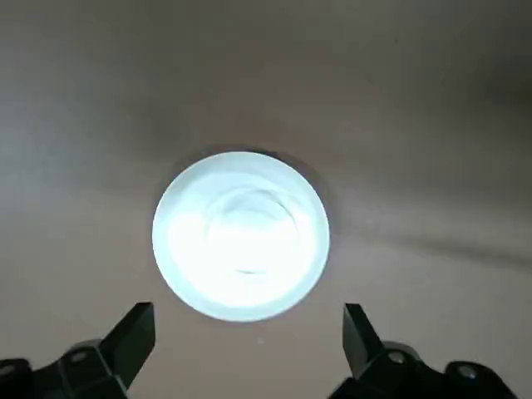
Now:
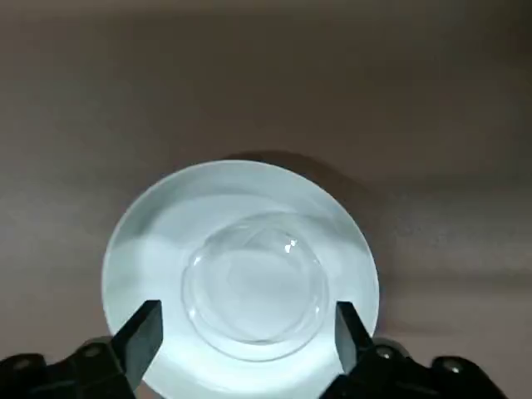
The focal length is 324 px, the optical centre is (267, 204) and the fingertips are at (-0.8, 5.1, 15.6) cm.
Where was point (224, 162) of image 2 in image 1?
[240, 153]
